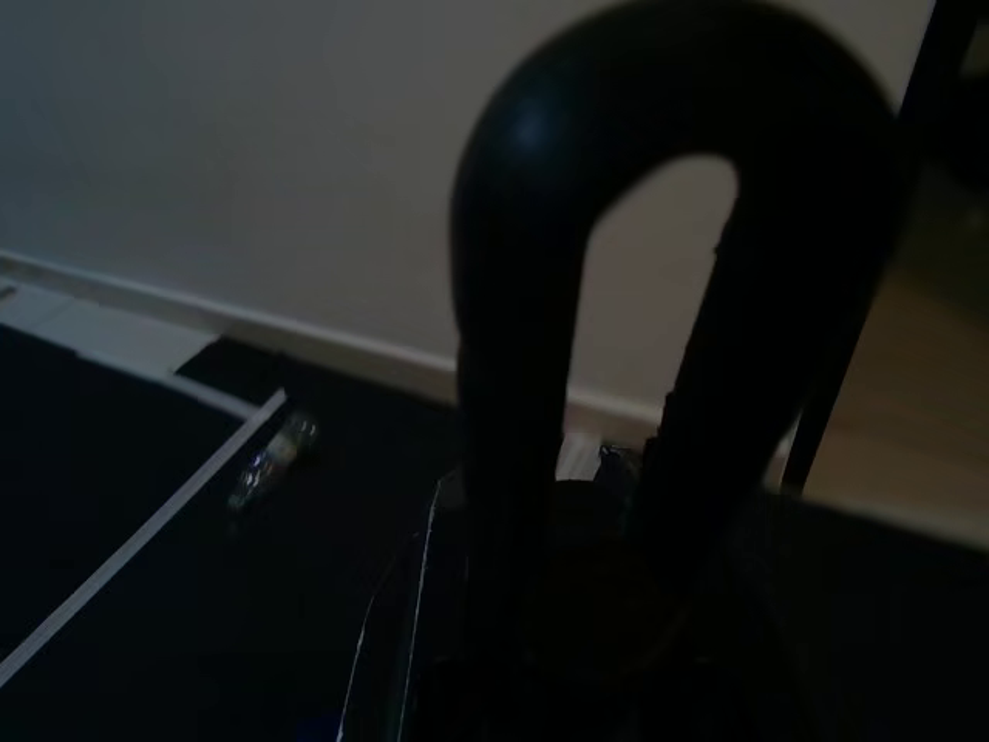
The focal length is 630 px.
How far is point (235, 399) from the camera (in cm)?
111.0
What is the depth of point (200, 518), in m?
0.94
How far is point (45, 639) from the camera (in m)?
0.84
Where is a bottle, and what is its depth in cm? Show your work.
Pixel: (297, 436)
Opposite edges: (229, 509), (313, 418)
Span in pixels = √((313 - 229)² + (509 - 418)²) = 124 px
Physical span ≈ 18.0 cm
Distance from the camera = focal length · physical span / span in pixels = 630 · 18.0 / 124 = 91.5 cm
